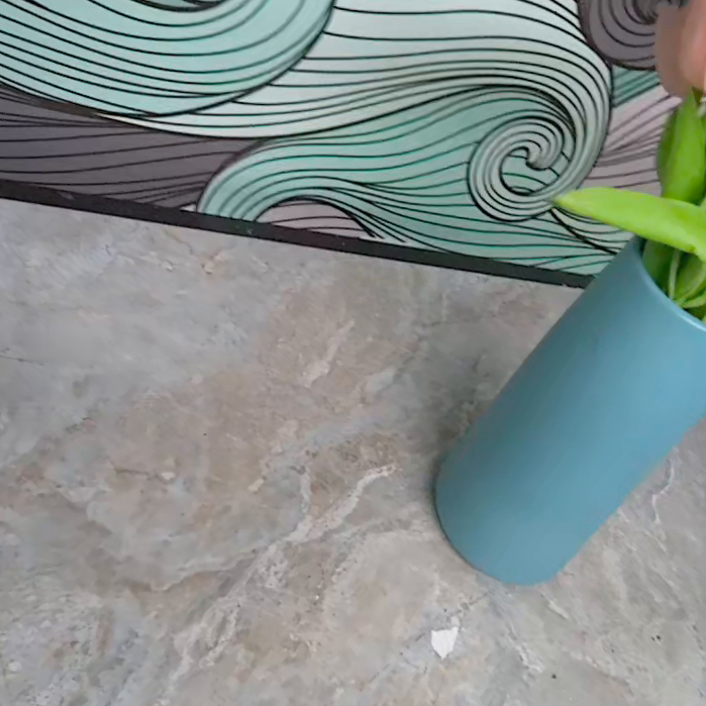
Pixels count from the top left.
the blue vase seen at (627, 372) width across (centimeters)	8.5
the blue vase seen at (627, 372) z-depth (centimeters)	31.1
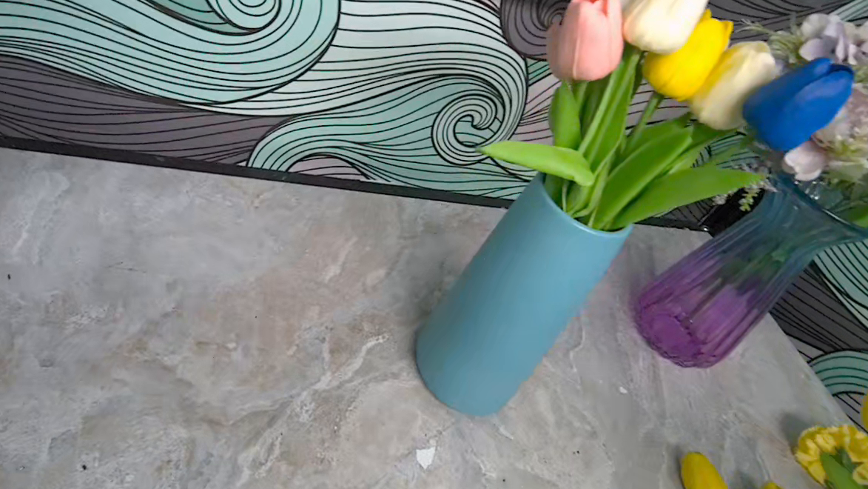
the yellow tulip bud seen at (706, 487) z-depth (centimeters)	45.2
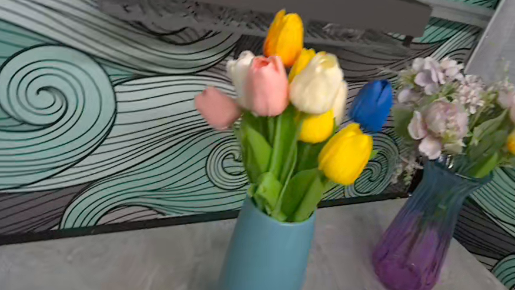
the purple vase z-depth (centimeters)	60.9
